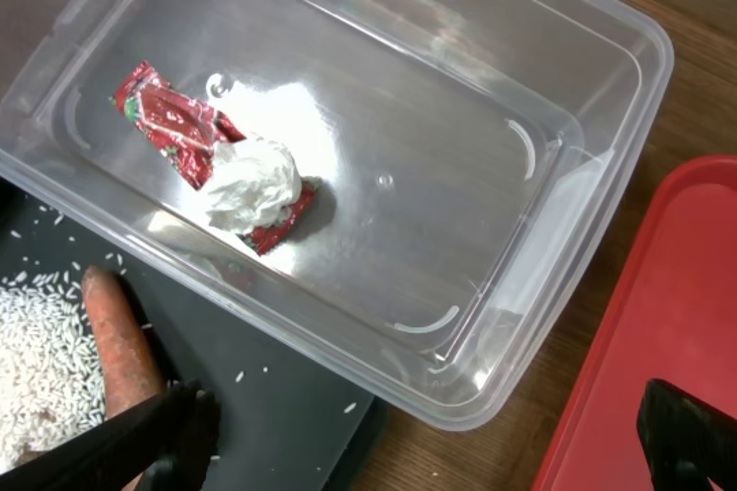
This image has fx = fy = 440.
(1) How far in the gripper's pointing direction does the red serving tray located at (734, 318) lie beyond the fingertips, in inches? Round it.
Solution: Approx. 6 inches.
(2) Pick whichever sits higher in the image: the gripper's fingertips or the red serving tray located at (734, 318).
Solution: The red serving tray located at (734, 318).
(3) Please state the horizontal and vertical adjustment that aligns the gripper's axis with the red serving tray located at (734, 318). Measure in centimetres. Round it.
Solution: 19 centimetres to the right and 9 centimetres down.
